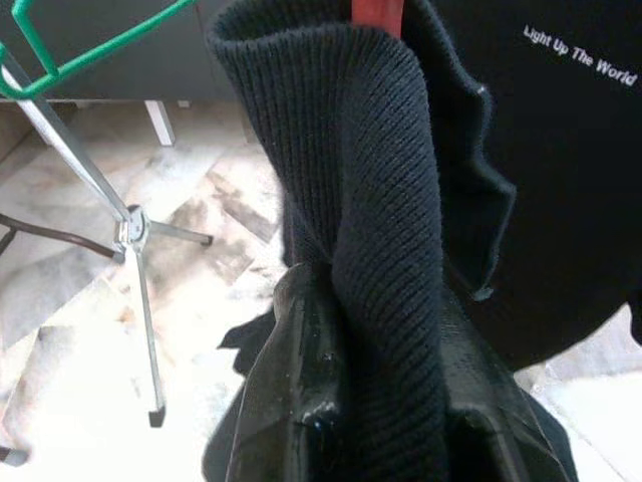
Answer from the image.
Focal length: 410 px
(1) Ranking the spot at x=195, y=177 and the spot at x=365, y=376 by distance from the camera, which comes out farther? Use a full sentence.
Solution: Between the spot at x=195, y=177 and the spot at x=365, y=376, the more distant from the lens is the spot at x=195, y=177.
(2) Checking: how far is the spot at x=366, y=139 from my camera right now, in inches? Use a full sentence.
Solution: The spot at x=366, y=139 sits 2.5 inches from the camera.
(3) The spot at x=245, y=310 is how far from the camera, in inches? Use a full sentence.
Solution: The depth at the spot at x=245, y=310 is 36.6 inches.
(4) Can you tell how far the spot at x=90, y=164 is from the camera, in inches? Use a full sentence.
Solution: Relative to the camera, the spot at x=90, y=164 sits at a depth of 24.4 inches.
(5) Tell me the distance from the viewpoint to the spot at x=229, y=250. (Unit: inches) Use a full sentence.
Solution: In this image, the depth of the spot at x=229, y=250 is roughly 41.3 inches.
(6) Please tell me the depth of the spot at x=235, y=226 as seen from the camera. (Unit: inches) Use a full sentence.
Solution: Seen from the camera, the spot at x=235, y=226 lies at a depth of 43.5 inches.
